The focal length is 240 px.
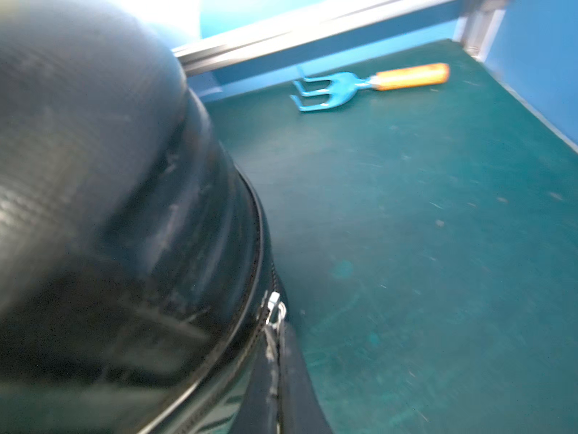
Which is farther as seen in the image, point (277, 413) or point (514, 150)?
point (514, 150)

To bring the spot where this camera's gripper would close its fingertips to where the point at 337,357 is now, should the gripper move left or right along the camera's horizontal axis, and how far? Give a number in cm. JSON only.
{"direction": "right", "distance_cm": 4.3}

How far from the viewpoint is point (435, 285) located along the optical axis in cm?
21.3

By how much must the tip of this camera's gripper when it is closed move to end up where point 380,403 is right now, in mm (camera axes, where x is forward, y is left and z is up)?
(81, -70, -72)

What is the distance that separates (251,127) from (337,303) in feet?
0.883

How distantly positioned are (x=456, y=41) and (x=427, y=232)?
13.99 inches

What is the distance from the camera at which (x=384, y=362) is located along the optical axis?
18.9 centimetres

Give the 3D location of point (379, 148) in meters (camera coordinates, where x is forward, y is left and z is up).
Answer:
(0.301, -0.108, 0.077)

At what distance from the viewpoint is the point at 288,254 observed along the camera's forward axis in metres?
0.245

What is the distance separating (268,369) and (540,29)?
481 millimetres

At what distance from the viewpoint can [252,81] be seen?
424mm

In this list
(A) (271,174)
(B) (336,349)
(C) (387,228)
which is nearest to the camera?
(B) (336,349)

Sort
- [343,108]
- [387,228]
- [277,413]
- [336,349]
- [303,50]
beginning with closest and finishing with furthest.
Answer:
1. [277,413]
2. [336,349]
3. [387,228]
4. [343,108]
5. [303,50]

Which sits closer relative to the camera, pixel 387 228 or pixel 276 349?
pixel 276 349

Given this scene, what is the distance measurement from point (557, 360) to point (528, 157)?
18.1 cm

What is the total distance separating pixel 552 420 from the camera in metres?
0.166

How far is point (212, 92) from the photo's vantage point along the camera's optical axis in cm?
43.1

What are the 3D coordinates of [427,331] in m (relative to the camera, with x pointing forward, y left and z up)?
(0.196, -0.105, -0.081)

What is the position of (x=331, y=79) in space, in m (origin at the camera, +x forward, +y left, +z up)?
(0.380, -0.065, 0.200)

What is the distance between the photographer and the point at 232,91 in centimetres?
43.4

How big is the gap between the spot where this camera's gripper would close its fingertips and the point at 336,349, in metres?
0.120

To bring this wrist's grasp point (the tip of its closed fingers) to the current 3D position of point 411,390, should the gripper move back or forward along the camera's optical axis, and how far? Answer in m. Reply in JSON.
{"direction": "forward", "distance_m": 0.083}

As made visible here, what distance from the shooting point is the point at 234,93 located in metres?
0.435

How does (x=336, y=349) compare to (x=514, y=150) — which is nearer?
(x=336, y=349)

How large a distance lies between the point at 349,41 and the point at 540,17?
0.232 metres

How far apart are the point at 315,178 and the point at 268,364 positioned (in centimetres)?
23.3

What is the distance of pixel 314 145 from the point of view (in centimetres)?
32.1
